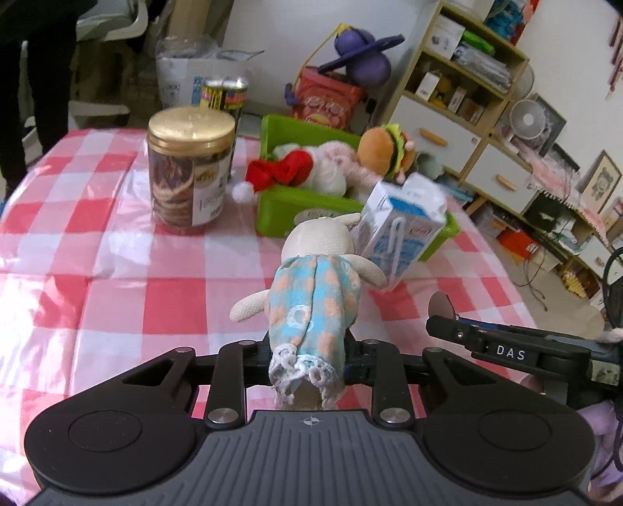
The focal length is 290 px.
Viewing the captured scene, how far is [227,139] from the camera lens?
22.9 cm

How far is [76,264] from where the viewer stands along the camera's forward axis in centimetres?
20.8

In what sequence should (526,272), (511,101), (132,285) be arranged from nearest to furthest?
(132,285)
(511,101)
(526,272)

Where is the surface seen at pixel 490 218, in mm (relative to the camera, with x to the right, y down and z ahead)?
(830, -207, 1149)

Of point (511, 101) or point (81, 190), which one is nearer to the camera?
point (81, 190)

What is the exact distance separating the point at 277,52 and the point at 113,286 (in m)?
1.249

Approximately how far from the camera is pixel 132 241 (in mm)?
247

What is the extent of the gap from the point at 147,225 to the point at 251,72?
997mm

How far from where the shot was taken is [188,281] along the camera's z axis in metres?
0.241

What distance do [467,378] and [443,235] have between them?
0.933ft

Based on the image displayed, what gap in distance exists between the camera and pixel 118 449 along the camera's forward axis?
41 millimetres

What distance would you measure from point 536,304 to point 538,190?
0.511 metres

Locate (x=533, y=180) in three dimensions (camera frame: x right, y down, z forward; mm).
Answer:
(955, -353, 942)

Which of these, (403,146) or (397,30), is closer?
(403,146)

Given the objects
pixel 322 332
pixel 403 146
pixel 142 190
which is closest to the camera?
pixel 322 332

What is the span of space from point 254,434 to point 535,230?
5.114 ft

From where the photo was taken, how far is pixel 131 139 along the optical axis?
35.6cm

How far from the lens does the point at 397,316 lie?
0.943 feet

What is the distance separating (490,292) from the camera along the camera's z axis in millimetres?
375

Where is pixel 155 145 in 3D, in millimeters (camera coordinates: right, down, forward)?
(-130, -98, 205)

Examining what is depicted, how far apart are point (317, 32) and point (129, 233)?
1193mm

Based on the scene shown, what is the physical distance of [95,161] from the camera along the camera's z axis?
0.994ft

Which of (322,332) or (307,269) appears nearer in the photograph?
(322,332)
